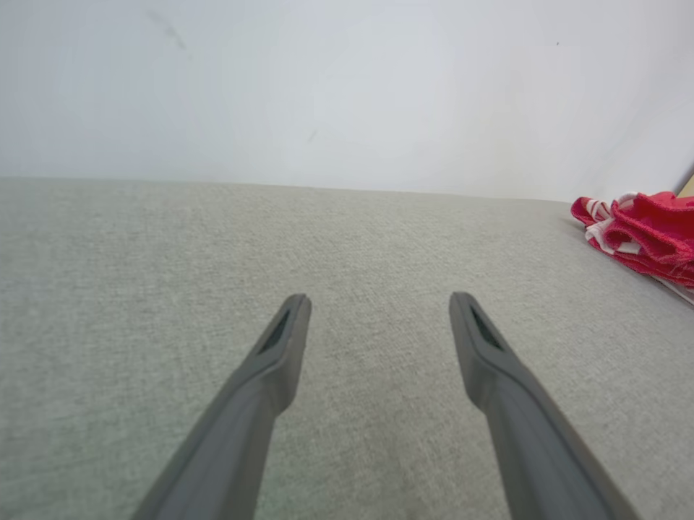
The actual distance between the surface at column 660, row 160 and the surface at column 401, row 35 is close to 32.7 inches.
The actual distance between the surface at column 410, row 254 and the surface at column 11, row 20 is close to 14.3 inches.
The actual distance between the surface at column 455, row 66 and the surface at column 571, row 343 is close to 16.5 inches.
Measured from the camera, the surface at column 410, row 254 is 8.3 inches away.
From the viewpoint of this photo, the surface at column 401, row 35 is 16.0 inches away.
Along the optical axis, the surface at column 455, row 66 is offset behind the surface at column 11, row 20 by 7.3 inches.
